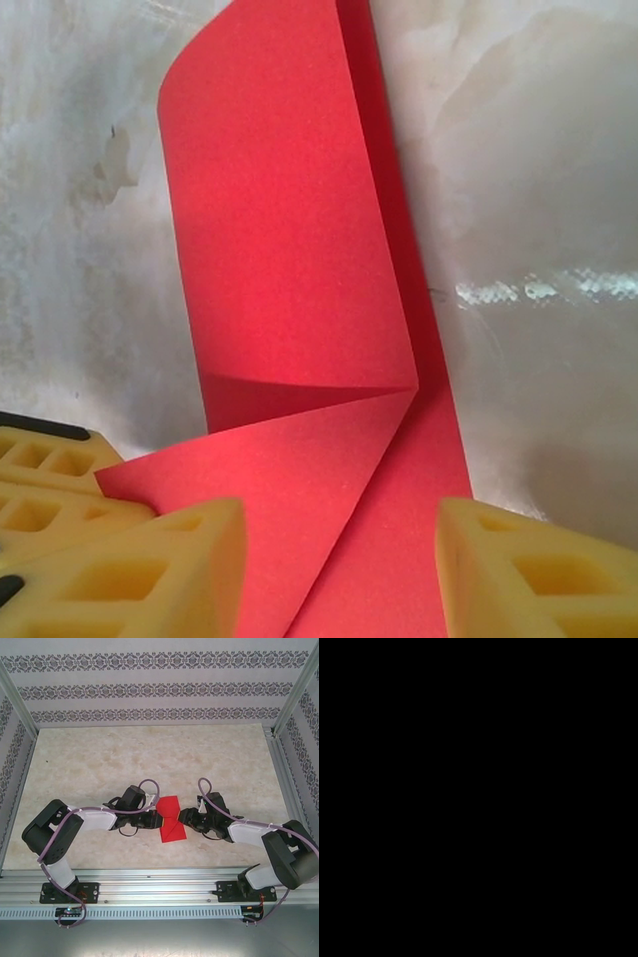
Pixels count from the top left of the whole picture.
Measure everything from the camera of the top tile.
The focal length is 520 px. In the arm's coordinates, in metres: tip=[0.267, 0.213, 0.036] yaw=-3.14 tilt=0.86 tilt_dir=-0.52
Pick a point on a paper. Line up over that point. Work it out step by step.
Paper: pixel (300, 294)
Where the gripper would land: (429, 484)
Error right in the picture ≈ -0.040 m
Error up in the picture ≈ 0.040 m
Picture right, in the arm's axes = (cos(yaw), sin(yaw)) = (cos(-3.14), sin(-3.14)) = (-1.000, -0.002)
Picture up, in the arm's axes = (-sin(yaw), cos(yaw)) = (0.002, -1.000)
Move = error right × picture right + error up × picture up = -0.040 × (-1.000, -0.002) + 0.040 × (0.002, -1.000) = (0.040, -0.040) m
Target = tip + move = (0.267, 0.213) + (0.040, -0.040) = (0.307, 0.173) m
Length of the move = √(0.040² + (-0.040)²) = 0.057 m
Lined up to begin with (within 0.02 m)? 0.057 ≥ 0.02, so no
